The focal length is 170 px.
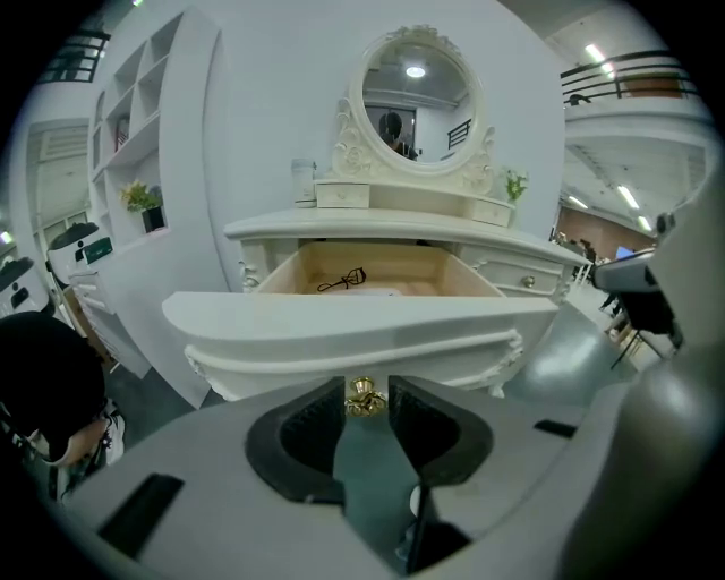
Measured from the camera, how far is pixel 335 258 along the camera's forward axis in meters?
0.378

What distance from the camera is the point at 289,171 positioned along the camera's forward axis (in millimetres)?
572

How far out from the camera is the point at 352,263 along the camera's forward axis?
38.4 centimetres

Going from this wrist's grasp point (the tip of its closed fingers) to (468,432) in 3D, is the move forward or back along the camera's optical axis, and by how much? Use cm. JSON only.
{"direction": "back", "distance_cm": 6.7}

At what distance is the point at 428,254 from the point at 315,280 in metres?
0.259

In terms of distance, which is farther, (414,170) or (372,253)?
(414,170)

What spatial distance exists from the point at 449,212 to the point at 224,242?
3.521ft

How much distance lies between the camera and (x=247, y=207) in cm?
64.3

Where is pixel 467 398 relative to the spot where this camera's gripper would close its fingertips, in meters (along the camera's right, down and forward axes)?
(0.040, -0.003, -0.044)

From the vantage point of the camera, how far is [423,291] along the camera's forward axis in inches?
14.06

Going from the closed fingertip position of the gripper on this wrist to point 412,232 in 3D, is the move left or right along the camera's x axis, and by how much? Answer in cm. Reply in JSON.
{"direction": "right", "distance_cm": 7.6}

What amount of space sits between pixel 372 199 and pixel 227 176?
2.248 ft

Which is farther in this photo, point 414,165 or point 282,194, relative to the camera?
point 282,194

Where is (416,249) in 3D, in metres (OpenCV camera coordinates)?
(0.112, -0.090, 0.360)

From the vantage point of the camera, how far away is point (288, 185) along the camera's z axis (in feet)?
1.967

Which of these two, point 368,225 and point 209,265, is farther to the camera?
point 209,265

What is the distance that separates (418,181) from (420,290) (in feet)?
1.552

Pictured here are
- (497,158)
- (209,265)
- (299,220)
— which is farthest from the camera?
(209,265)

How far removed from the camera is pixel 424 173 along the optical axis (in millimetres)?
554

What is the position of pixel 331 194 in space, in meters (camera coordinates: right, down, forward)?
(-0.108, -0.311, 0.499)

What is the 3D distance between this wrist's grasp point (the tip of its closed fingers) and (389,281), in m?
0.283

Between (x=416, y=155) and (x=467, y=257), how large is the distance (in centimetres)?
51.8

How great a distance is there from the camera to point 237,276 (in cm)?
82.2

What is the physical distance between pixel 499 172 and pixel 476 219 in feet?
0.925

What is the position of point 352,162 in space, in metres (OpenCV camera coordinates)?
(-0.045, -0.471, 0.536)

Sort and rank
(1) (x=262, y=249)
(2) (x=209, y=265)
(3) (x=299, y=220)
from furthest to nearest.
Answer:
(2) (x=209, y=265) → (1) (x=262, y=249) → (3) (x=299, y=220)

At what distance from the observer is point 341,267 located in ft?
1.276
